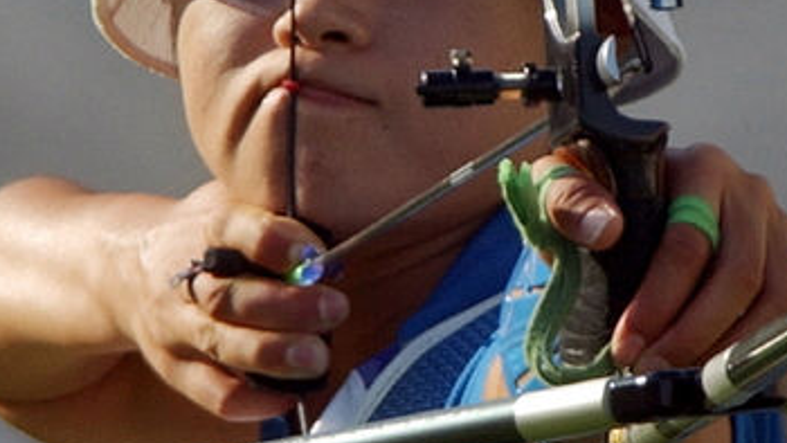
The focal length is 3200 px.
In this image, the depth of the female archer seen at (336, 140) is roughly 1412 mm.
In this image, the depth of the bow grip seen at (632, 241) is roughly 1146 mm.
